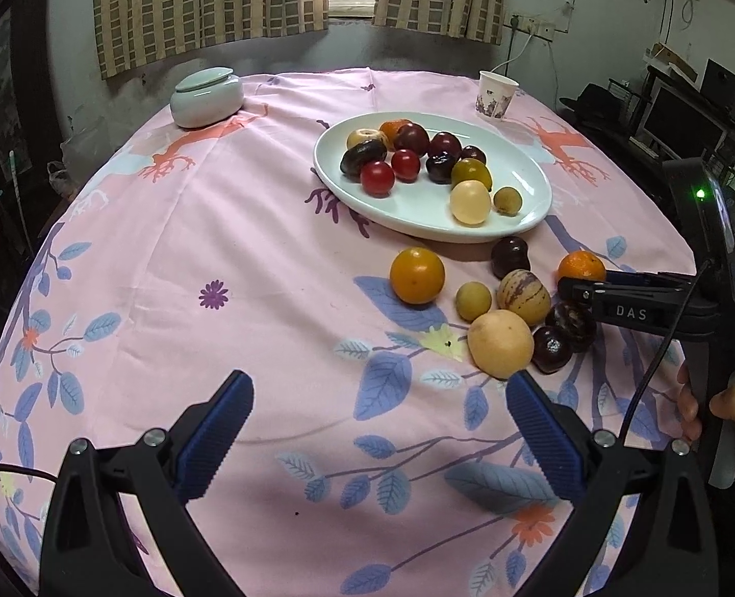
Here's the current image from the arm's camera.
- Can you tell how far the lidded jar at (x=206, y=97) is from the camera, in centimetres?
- 38.2 cm
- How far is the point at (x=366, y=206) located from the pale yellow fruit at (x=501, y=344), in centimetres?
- 13.9 cm
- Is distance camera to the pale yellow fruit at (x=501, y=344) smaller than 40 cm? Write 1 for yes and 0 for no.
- 1
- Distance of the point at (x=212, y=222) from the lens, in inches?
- 10.5 in
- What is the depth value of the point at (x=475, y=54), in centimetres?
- 89.5 cm
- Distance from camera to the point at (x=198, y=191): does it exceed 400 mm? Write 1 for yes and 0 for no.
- 0
